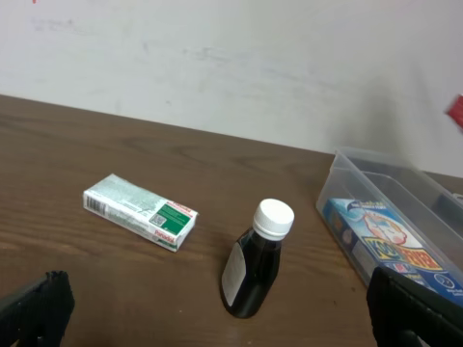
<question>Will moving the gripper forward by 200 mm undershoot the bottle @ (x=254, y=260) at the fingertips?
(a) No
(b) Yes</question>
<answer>a</answer>
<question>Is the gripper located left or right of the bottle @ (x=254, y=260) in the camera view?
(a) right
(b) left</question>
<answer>b</answer>
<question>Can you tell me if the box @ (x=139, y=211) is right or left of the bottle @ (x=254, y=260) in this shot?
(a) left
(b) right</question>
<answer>a</answer>
